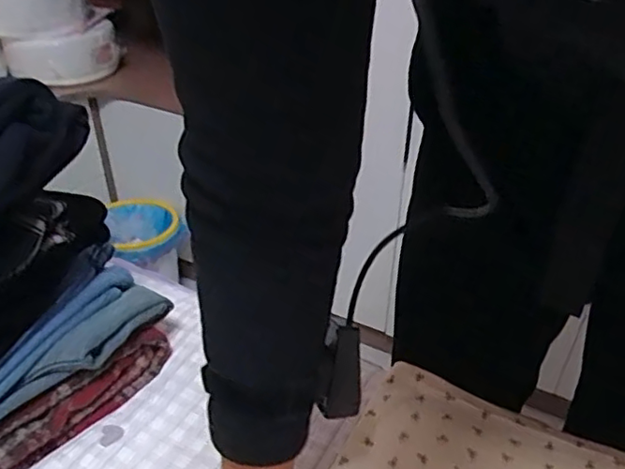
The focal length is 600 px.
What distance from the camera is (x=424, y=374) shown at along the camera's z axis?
0.57 metres

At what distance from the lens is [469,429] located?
51.8 cm

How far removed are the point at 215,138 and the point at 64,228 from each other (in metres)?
0.25

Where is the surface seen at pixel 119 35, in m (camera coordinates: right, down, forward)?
(-0.467, -0.474, 1.587)

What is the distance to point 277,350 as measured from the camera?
0.38m

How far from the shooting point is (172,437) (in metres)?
0.54

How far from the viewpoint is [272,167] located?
377mm

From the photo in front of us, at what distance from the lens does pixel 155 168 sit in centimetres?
171.7

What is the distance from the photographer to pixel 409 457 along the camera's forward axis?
1.627 ft

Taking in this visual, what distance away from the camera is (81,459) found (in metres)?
0.52

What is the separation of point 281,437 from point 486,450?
21.2 centimetres

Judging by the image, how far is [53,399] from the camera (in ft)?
1.75

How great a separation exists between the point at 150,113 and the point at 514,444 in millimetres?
1400

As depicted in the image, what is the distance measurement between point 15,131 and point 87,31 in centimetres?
116.6

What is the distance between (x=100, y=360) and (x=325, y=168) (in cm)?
29.8

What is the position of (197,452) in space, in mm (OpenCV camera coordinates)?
(-102, 195, 520)

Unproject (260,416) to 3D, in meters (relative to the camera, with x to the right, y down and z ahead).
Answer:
(-0.034, 0.120, 0.385)
